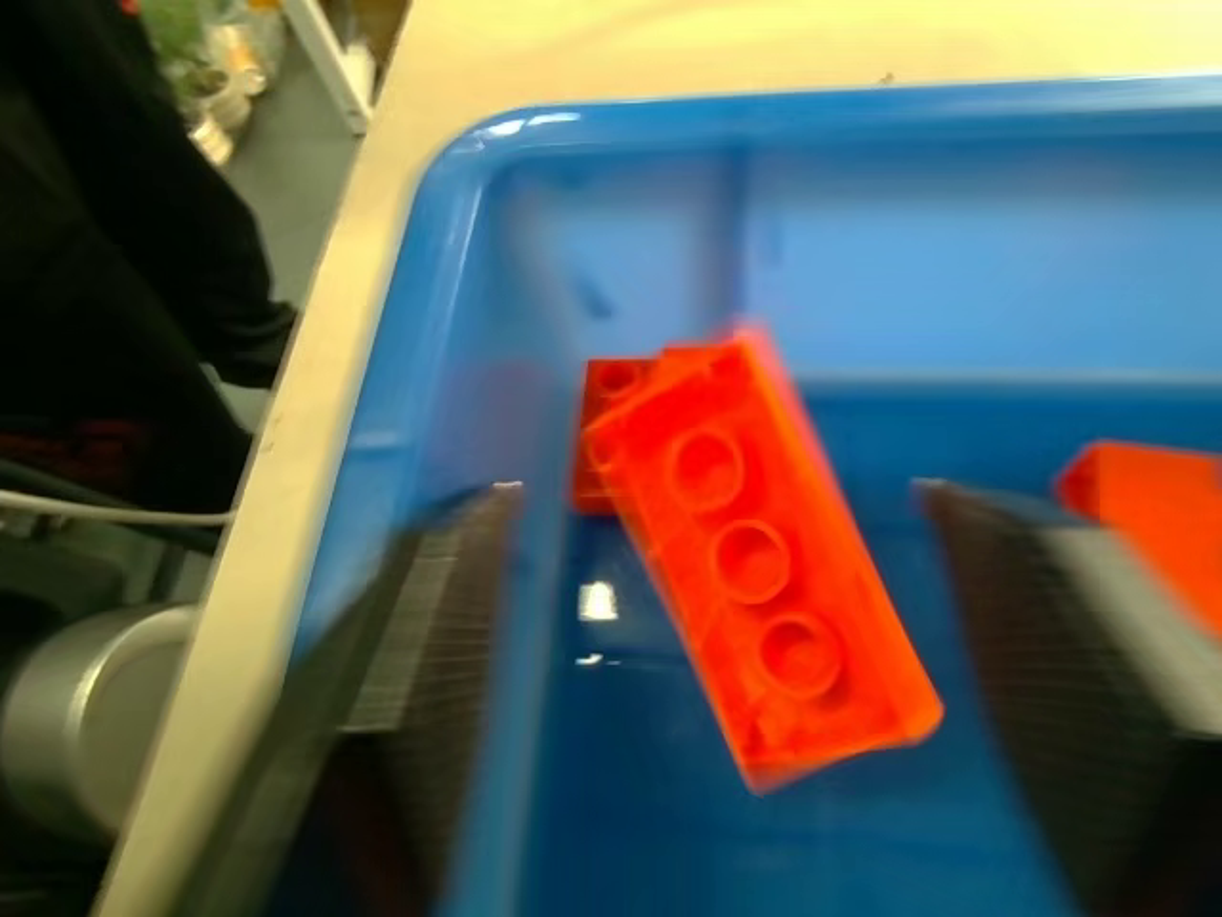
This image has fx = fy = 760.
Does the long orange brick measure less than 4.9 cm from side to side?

yes

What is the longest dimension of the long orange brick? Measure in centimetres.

approximately 6.9 cm

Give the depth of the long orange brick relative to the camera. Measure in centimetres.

approximately 11.4 cm

